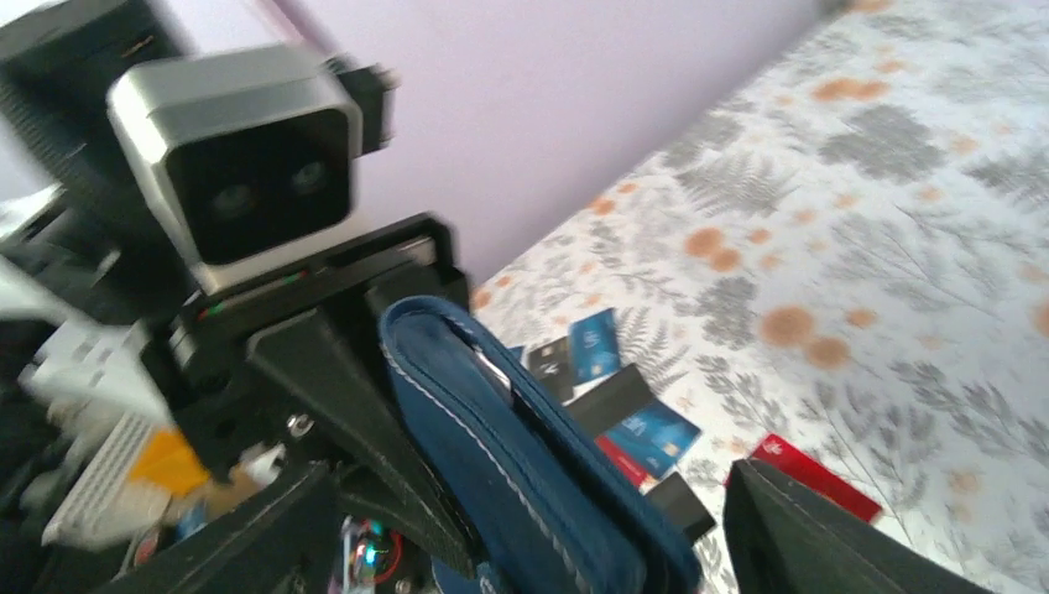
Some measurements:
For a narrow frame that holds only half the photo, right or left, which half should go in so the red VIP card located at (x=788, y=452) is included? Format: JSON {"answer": "right"}
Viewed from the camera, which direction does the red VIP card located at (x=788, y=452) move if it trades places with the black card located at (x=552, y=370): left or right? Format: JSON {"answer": "left"}
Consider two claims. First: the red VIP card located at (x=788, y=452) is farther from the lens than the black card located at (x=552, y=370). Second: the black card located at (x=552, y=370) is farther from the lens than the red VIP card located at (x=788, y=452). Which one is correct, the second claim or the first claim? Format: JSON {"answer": "the second claim"}
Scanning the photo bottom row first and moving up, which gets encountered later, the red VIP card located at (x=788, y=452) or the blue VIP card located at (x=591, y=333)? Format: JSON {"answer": "the blue VIP card"}
